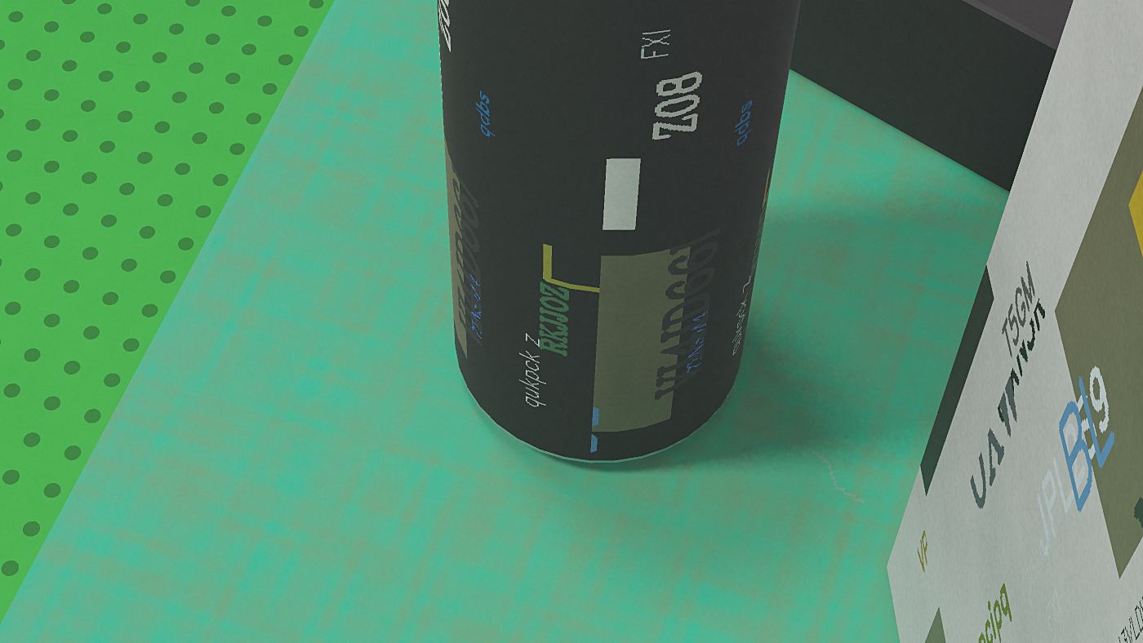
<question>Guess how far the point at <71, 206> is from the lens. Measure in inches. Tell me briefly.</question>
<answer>Depth: 47.5 inches.</answer>
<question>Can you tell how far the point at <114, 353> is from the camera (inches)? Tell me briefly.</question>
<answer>Maybe 45.3 inches.</answer>
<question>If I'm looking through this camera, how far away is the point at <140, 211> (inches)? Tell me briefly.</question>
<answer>47.4 inches.</answer>
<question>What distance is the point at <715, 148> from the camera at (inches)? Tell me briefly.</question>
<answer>The depth is 11.8 inches.</answer>
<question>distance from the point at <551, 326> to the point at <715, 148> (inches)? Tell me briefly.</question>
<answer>Close to 2.0 inches.</answer>
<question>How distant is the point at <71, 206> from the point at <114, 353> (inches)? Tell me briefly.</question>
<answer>Roughly 4.2 inches.</answer>
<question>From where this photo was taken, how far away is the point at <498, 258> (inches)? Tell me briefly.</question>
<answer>That's 12.9 inches.</answer>
